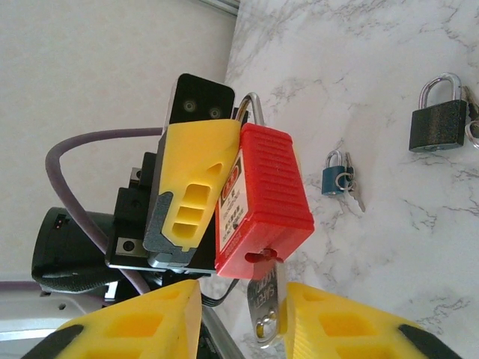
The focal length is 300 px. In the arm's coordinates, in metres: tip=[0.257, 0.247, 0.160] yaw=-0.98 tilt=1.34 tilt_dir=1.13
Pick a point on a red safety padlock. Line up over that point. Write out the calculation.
Red safety padlock: pixel (265, 221)
Where the gripper would land: (247, 296)
Offset right in the picture ≈ 0.022 m
Offset up in the picture ≈ 0.017 m
Picture right, in the arm's axes = (cos(yaw), sin(yaw)) = (cos(-0.98), sin(-0.98)) = (0.557, -0.830)
Picture up, in the arm's axes = (-sin(yaw), cos(yaw)) = (0.830, 0.557)
Move = offset right × picture right + offset up × picture up = 0.022 × (0.557, -0.830) + 0.017 × (0.830, 0.557) = (0.026, -0.009) m
Goal = tip + move = (0.257, 0.247) + (0.026, -0.009) = (0.283, 0.238) m
Length of the move = √(0.026² + (-0.009)²) = 0.028 m
Lined up already (within 0.02 m)? 0.028 ≥ 0.02, so no
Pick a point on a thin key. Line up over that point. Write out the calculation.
Thin key: pixel (355, 192)
Where the gripper would land: (247, 296)
Offset right in the picture ≈ -0.073 m, after correcting for the viewing angle (in raw pixels, the point is right of the landing spot)
Offset up in the picture ≈ 0.109 m
Picture right, in the arm's axes = (cos(yaw), sin(yaw)) = (cos(-0.98), sin(-0.98)) = (0.557, -0.830)
Picture up, in the arm's axes = (-sin(yaw), cos(yaw)) = (0.830, 0.557)
Move = offset right × picture right + offset up × picture up = -0.073 × (0.557, -0.830) + 0.109 × (0.830, 0.557) = (0.050, 0.121) m
Goal = tip + move = (0.257, 0.247) + (0.050, 0.121) = (0.307, 0.368) m
Length of the move = √(0.050² + 0.121²) = 0.131 m
Lined up already (within 0.02 m)? 0.131 ≥ 0.02, so no
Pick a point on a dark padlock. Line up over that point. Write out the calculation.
Dark padlock: pixel (438, 125)
Where the gripper would land: (247, 296)
Offset right in the picture ≈ 0.015 m
Offset up in the picture ≈ 0.109 m
Picture right, in the arm's axes = (cos(yaw), sin(yaw)) = (cos(-0.98), sin(-0.98)) = (0.557, -0.830)
Picture up, in the arm's axes = (-sin(yaw), cos(yaw)) = (0.830, 0.557)
Move = offset right × picture right + offset up × picture up = 0.015 × (0.557, -0.830) + 0.109 × (0.830, 0.557) = (0.099, 0.048) m
Goal = tip + move = (0.257, 0.247) + (0.099, 0.048) = (0.356, 0.295) m
Length of the move = √(0.099² + 0.048²) = 0.110 m
Lined up already (within 0.02 m)? 0.110 ≥ 0.02, so no
